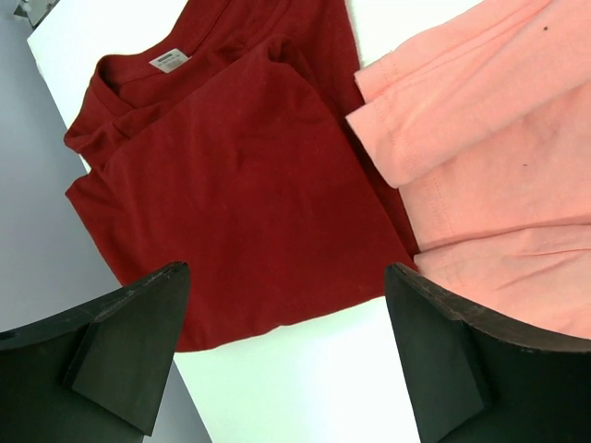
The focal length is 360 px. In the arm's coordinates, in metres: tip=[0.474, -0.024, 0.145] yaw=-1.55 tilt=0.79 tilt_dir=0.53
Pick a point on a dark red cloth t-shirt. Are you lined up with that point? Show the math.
Dark red cloth t-shirt: at (226, 159)
Spot straight below the gripper: (356, 221)
Error right in the picture ≈ -0.099 m
Error up in the picture ≈ 0.039 m
Picture right, in the arm's axes = (cos(yaw), sin(yaw)) = (cos(-1.55), sin(-1.55)) = (0.021, -1.000)
Picture up, in the arm's axes = (-sin(yaw), cos(yaw)) = (1.000, 0.021)
Move = error right × picture right + error up × picture up = -0.099 × (0.021, -1.000) + 0.039 × (1.000, 0.021) = (0.037, 0.100) m
Goal = tip + move = (0.474, -0.024) + (0.037, 0.100) = (0.511, 0.076) m
Distance to move = √(0.037² + 0.100²) = 0.107 m
Lined up (within 0.02 m)? 0.107 ≥ 0.02, so no
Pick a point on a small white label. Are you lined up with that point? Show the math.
Small white label: at (173, 59)
Spot straight below the gripper: (356, 221)
Error right in the picture ≈ -0.149 m
Error up in the picture ≈ 0.114 m
Picture right, in the arm's axes = (cos(yaw), sin(yaw)) = (cos(-1.55), sin(-1.55)) = (0.021, -1.000)
Picture up, in the arm's axes = (-sin(yaw), cos(yaw)) = (1.000, 0.021)
Move = error right × picture right + error up × picture up = -0.149 × (0.021, -1.000) + 0.114 × (1.000, 0.021) = (0.111, 0.151) m
Goal = tip + move = (0.474, -0.024) + (0.111, 0.151) = (0.585, 0.127) m
Distance to move = √(0.111² + 0.151²) = 0.187 m
Lined up (within 0.02 m)? 0.187 ≥ 0.02, so no
